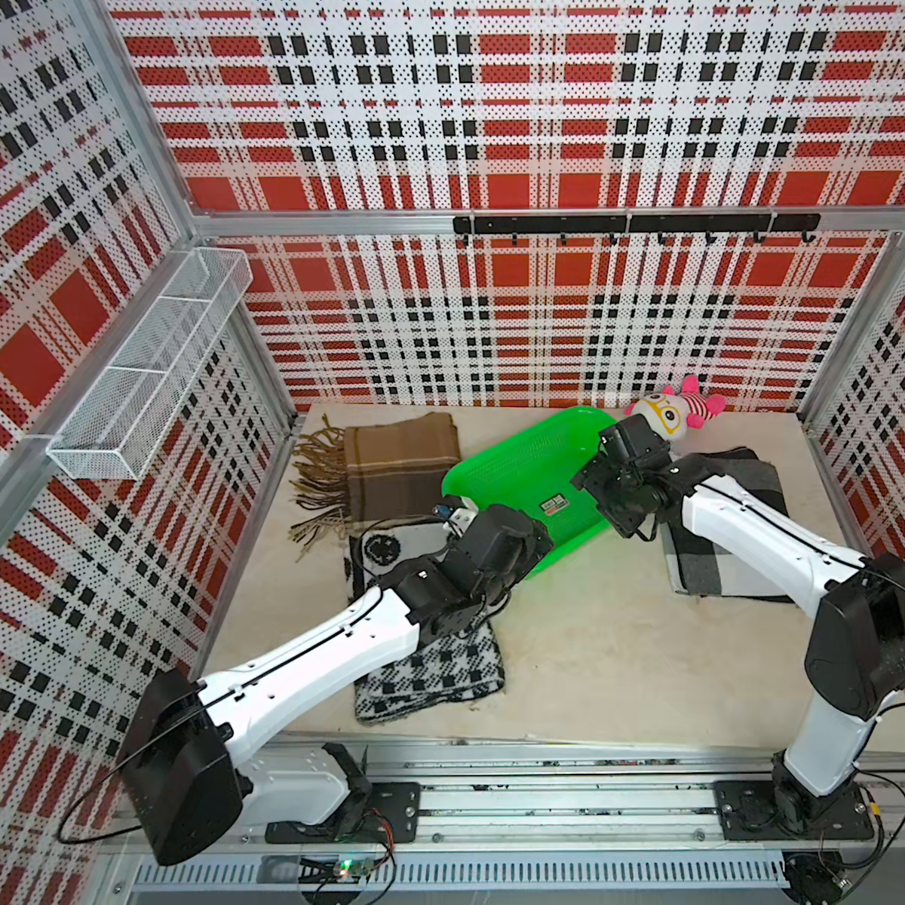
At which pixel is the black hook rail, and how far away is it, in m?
(562, 225), 0.898 m
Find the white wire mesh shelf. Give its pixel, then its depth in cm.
(115, 433), 69.5 cm
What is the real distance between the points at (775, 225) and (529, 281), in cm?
42.7
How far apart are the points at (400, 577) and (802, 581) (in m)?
0.381
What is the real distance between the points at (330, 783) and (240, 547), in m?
0.608
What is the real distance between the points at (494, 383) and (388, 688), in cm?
68.3
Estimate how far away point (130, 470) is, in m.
0.638
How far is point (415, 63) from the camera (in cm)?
75.7
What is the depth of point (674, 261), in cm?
100.4
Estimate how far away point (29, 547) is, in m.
0.628
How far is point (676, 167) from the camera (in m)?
0.866
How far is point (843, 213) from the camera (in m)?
0.915
